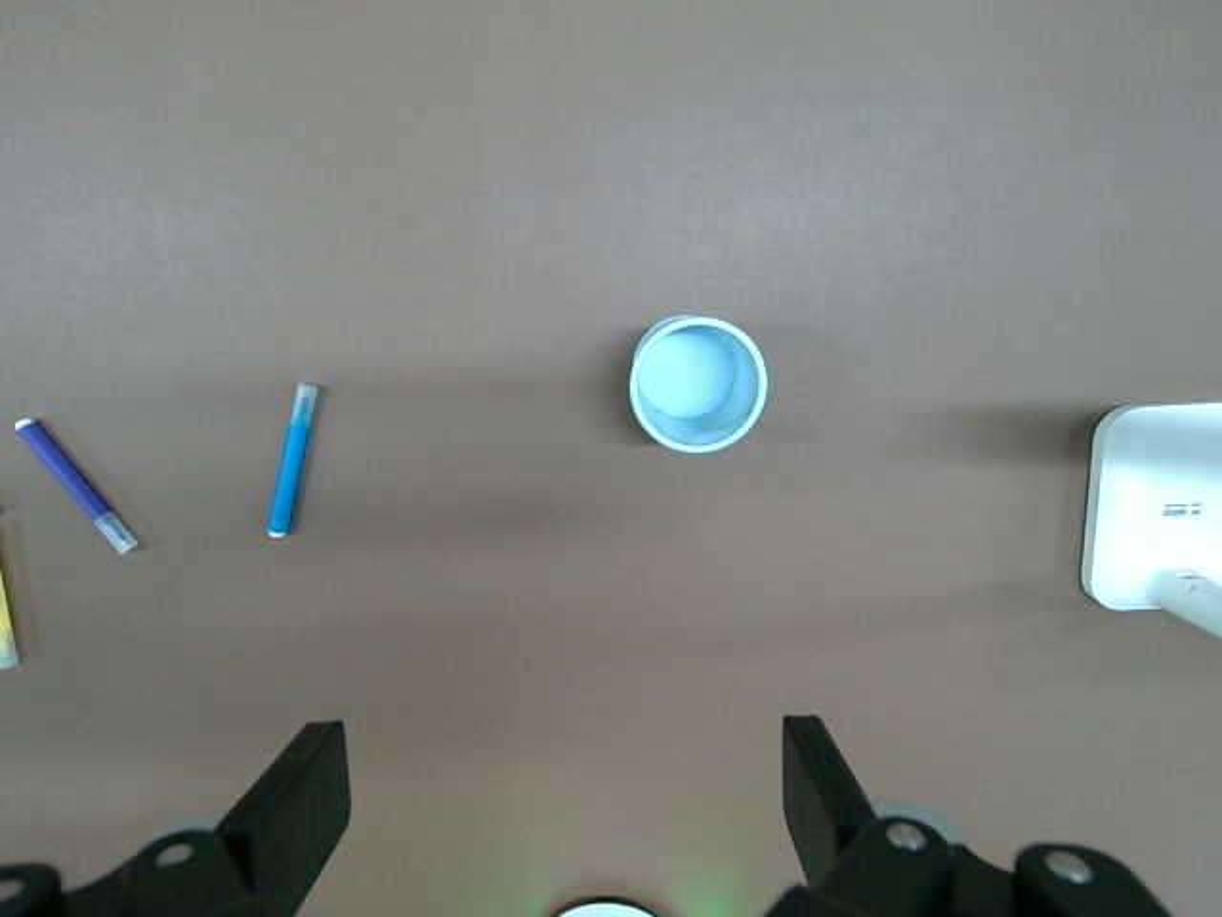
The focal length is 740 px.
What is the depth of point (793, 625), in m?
0.622
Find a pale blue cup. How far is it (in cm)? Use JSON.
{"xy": [697, 383], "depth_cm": 57.0}
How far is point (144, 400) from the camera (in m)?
0.598
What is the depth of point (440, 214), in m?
0.556
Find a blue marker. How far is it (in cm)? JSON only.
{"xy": [308, 392], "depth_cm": 58.6}
